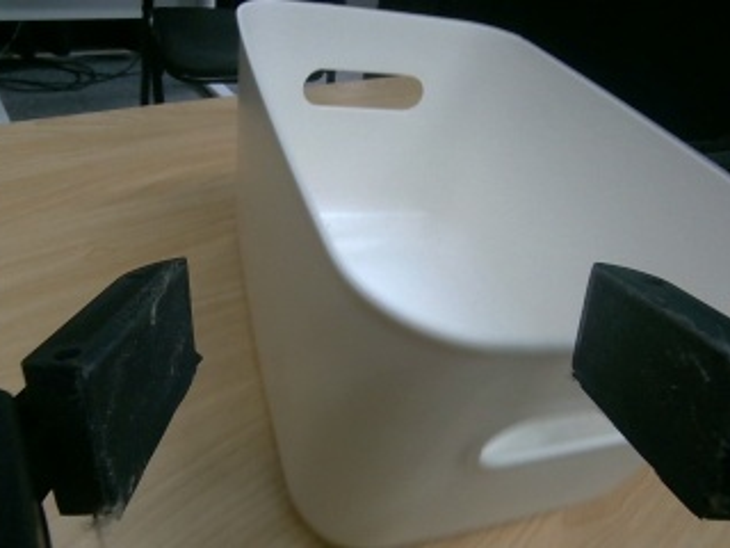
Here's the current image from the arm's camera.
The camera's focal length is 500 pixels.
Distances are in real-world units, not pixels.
distance between pixel (361, 119) and pixel (489, 409) - 0.26m
farther one between pixel (489, 409) and pixel (361, 119) - pixel (361, 119)
pixel (197, 514) observed depth - 0.21m
